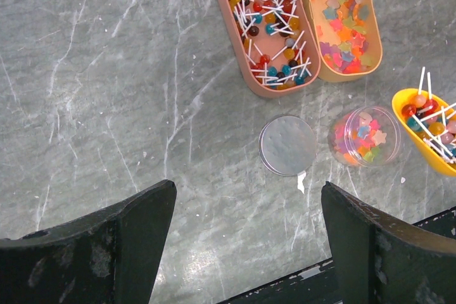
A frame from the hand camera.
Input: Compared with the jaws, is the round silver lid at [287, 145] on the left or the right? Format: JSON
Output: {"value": "right"}
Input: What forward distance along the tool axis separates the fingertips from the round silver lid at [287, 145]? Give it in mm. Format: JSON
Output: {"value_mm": 165}
